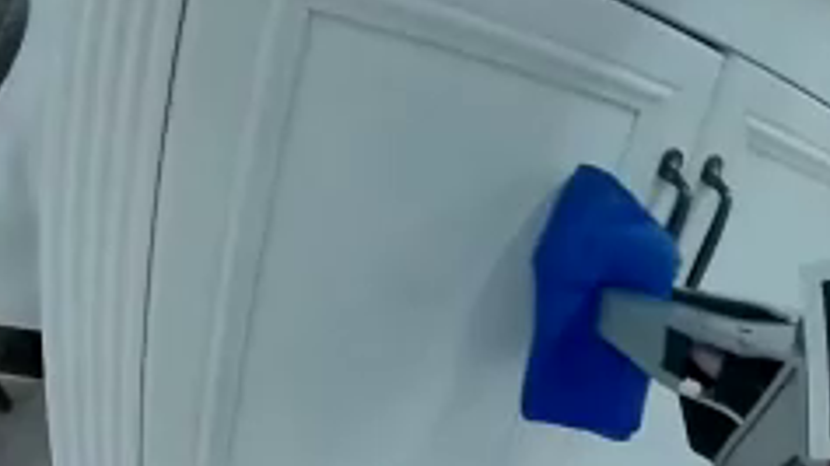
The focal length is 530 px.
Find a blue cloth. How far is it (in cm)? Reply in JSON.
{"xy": [604, 243], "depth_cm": 26.7}
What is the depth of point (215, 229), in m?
0.24
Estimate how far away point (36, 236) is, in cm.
66.7
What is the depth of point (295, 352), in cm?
28.4
